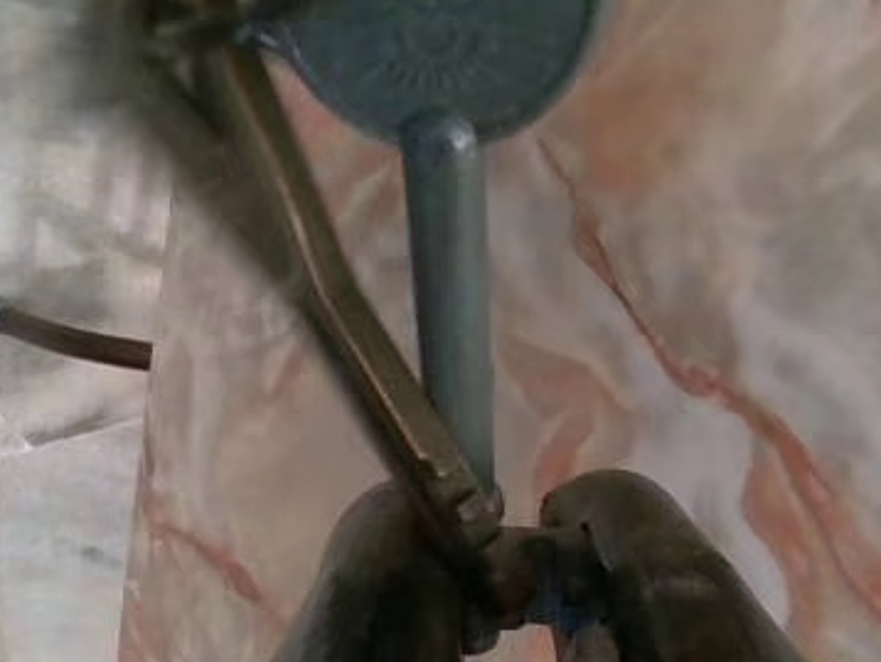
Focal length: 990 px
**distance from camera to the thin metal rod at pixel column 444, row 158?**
8.5 cm.

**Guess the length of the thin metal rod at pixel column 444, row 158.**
3.0 cm.

